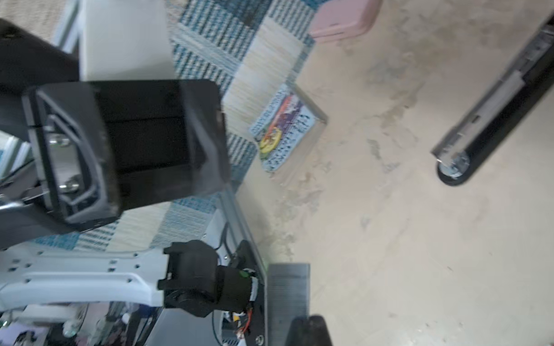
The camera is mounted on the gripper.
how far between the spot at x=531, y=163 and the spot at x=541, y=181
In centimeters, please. about 1.7 cm
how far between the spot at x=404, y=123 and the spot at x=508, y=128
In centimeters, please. about 12.2 cm
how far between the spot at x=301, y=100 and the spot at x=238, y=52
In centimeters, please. about 20.8 cm
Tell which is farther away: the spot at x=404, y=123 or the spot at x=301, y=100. the spot at x=301, y=100
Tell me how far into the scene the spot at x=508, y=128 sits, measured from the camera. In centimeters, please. about 26.0 cm
